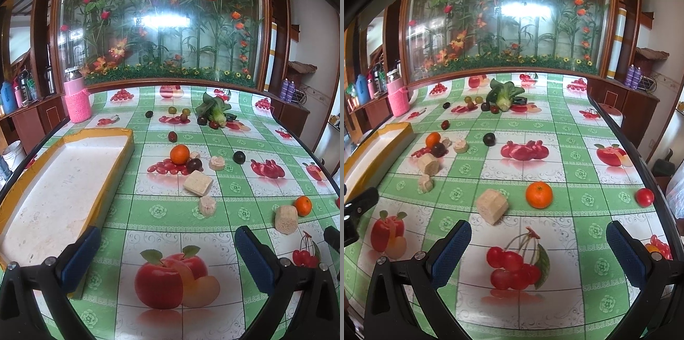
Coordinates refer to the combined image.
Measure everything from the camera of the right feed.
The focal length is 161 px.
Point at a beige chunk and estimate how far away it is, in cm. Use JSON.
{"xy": [492, 206], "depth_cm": 17.1}
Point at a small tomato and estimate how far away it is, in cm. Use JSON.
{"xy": [644, 197], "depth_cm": 20.8}
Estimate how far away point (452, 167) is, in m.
0.25
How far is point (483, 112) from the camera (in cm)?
39.8
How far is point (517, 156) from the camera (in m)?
0.28
